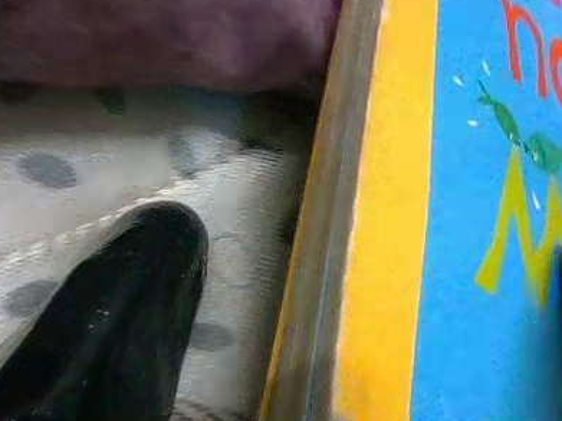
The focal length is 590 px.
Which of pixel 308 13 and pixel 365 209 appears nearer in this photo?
pixel 365 209

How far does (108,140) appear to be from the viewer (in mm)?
109

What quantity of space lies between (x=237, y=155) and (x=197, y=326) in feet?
0.115

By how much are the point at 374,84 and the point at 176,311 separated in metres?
0.043

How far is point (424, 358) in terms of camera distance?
0.251 feet

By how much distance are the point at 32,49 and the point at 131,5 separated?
0.050 ft

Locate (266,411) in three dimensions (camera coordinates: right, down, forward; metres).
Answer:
(-0.002, 0.027, 0.080)

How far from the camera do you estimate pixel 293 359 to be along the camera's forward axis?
0.252ft

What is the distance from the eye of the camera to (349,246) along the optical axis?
75 mm

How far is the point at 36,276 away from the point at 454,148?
6.9 centimetres

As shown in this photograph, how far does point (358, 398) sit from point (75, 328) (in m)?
0.033

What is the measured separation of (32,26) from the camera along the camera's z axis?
78 millimetres

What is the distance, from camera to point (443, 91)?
9.5 centimetres

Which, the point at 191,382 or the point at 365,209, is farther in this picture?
the point at 191,382

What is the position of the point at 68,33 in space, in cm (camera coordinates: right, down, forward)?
(-2.8, -2.3, 8.1)

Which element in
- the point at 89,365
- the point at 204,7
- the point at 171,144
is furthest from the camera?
the point at 171,144

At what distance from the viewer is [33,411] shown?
60 mm

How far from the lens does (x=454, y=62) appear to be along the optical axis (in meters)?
0.099

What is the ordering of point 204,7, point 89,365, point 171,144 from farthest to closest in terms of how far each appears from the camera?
point 171,144, point 204,7, point 89,365

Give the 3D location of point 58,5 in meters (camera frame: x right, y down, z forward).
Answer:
(-0.027, -0.026, 0.076)

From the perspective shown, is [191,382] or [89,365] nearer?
[89,365]

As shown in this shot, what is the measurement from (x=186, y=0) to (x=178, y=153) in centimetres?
3.8

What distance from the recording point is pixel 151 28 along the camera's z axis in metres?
0.082
